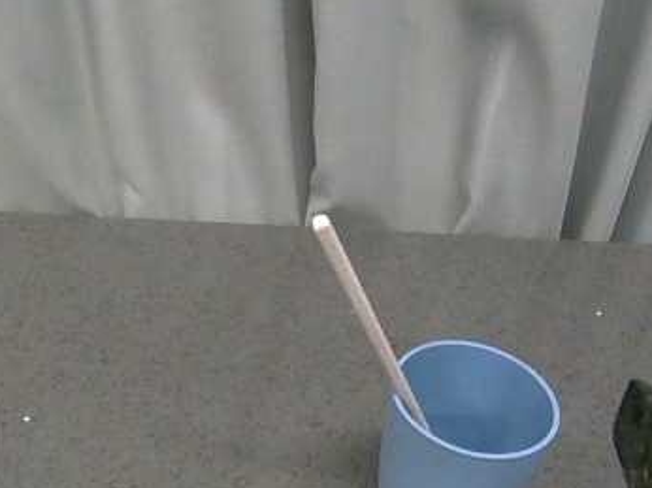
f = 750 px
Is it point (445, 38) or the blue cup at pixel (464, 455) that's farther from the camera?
point (445, 38)
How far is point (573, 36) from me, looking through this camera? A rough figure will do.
60 cm
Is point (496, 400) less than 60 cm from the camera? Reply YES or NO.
YES
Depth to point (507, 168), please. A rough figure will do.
67 cm
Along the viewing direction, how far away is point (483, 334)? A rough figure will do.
60 cm
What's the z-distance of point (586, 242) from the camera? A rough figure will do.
74 cm
